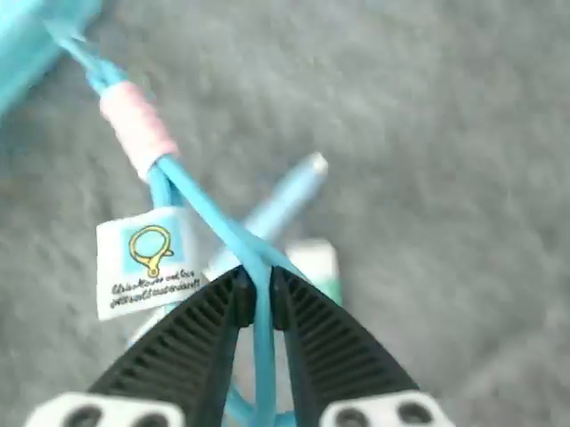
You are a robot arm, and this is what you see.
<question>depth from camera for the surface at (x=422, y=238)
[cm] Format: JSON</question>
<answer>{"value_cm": 18.6}</answer>
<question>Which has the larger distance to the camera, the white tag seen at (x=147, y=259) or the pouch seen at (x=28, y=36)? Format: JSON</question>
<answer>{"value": "pouch"}</answer>
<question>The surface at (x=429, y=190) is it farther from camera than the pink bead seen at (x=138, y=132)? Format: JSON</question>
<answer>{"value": true}</answer>
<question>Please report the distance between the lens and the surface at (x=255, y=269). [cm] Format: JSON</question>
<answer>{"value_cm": 13.0}</answer>
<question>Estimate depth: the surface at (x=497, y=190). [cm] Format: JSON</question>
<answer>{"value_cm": 18.3}</answer>
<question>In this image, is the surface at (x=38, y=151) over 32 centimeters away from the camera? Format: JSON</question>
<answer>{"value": false}</answer>
